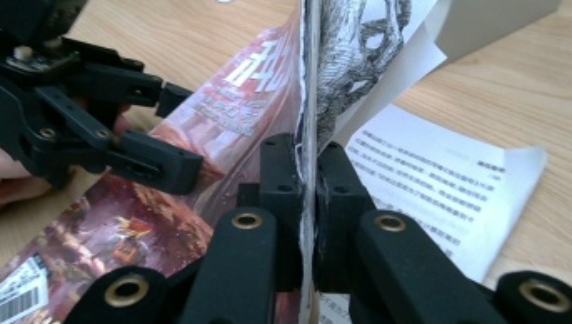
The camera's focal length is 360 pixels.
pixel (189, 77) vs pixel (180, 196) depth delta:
0.118m.
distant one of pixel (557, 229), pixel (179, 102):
Pixel (179, 102).
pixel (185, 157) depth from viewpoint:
0.158m.
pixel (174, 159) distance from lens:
0.158m.
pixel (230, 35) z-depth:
0.322m.
